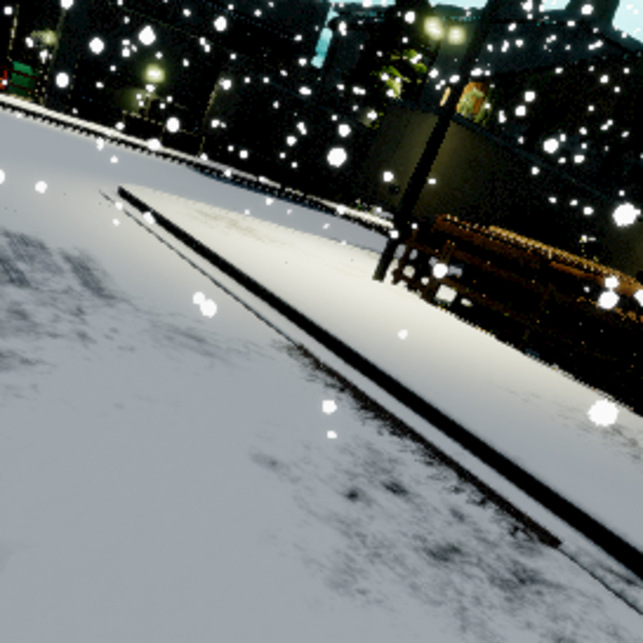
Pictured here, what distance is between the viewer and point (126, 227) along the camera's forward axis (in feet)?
44.4

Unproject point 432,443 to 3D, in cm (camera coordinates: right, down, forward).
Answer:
(102, 121, 744)

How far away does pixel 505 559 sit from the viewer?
5.59 meters

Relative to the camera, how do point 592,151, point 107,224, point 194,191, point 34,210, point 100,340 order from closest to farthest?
1. point 100,340
2. point 34,210
3. point 107,224
4. point 194,191
5. point 592,151

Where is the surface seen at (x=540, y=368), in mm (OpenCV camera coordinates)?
(3380, 860, 12918)

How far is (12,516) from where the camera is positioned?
3603 millimetres

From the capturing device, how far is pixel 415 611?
4326 mm

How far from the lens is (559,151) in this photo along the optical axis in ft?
127

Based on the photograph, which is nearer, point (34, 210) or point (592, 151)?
point (34, 210)

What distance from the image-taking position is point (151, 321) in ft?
26.9

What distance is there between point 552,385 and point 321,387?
4.93 m

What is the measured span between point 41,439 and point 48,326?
8.02 feet

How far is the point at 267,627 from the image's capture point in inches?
141

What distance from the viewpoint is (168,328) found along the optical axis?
8171 millimetres

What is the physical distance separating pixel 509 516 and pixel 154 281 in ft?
18.9

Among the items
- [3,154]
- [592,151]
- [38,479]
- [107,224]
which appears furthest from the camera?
[592,151]

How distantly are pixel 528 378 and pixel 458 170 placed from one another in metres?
12.2

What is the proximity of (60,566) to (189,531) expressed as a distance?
94 cm

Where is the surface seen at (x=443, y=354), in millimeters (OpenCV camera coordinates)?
(1620, 535, 11051)

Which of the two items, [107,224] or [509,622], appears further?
[107,224]

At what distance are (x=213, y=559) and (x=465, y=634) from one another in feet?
4.99

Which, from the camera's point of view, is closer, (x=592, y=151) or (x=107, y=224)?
(x=107, y=224)

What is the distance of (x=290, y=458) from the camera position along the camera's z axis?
5894 millimetres
